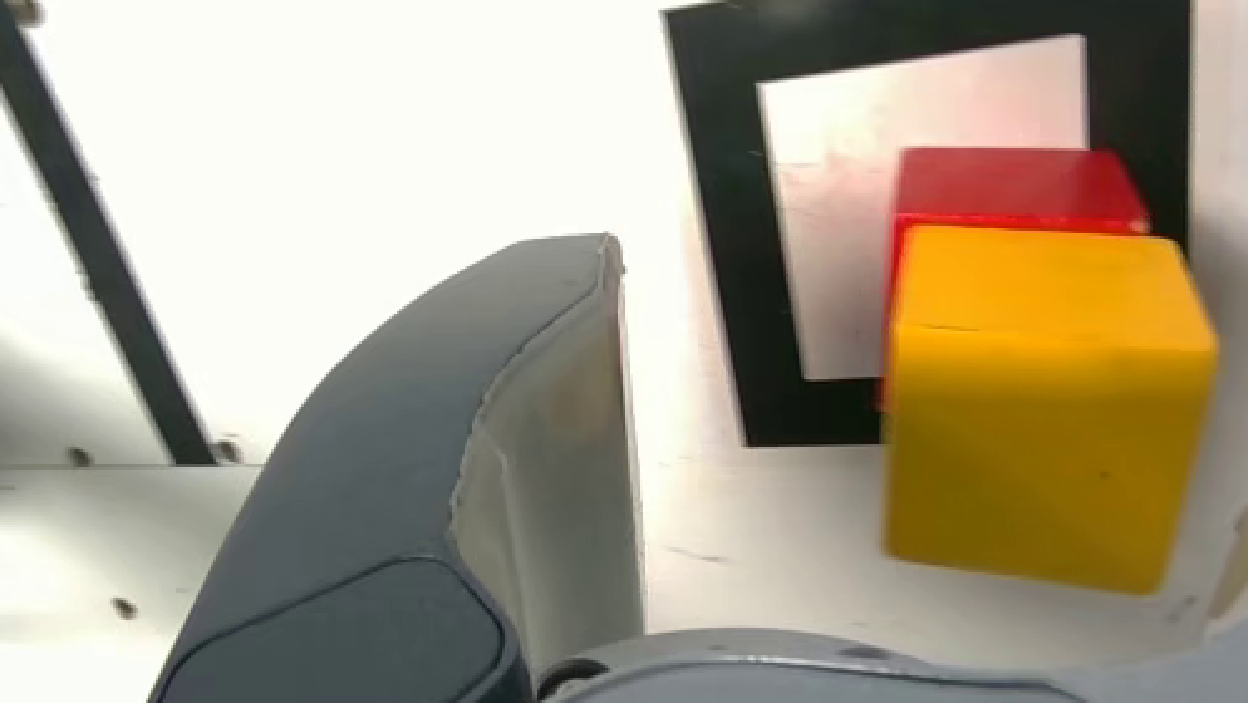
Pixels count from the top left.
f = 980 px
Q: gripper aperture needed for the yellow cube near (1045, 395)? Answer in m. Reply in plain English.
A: Maybe 0.039 m.
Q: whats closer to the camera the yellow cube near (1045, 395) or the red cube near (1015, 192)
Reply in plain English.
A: It's the yellow cube.
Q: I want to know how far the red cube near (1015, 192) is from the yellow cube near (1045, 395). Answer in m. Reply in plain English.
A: Roughly 0.055 m.
